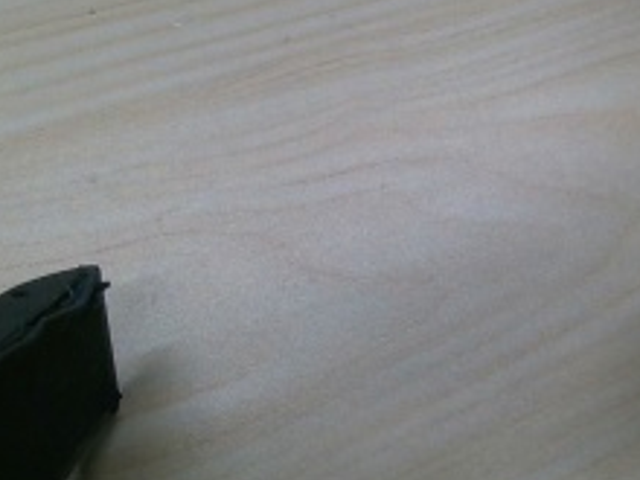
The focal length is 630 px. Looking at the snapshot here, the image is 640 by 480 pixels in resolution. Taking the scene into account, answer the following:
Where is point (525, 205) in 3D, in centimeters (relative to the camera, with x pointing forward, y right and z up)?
(11.1, 3.7, 0.6)

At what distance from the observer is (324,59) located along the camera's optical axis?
0.425ft

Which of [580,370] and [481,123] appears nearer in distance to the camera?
[580,370]

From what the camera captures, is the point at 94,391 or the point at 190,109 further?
the point at 190,109

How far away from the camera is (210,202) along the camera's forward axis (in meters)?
0.115

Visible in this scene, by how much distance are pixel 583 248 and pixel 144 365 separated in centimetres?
7.6

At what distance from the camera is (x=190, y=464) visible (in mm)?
94

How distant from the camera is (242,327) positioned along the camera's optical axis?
10.4 cm

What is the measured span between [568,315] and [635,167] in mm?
34

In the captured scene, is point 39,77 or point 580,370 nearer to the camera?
point 580,370

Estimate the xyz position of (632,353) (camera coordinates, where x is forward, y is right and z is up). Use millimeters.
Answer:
(97, 50, -18)

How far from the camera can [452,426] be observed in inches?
3.69

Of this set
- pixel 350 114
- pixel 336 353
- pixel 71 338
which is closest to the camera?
pixel 71 338

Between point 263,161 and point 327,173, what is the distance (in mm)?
12

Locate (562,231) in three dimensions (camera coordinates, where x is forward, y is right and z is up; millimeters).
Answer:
(108, 43, 2)

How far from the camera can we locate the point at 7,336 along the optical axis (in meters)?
0.070

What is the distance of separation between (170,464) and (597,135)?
9.5 cm

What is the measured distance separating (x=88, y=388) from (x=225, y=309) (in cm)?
2.8

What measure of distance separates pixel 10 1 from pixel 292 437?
0.113 meters

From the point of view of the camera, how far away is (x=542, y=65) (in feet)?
0.413

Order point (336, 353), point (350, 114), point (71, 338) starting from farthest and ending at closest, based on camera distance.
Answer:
point (350, 114)
point (336, 353)
point (71, 338)

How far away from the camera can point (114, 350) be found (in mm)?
103

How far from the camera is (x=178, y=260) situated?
0.110 metres
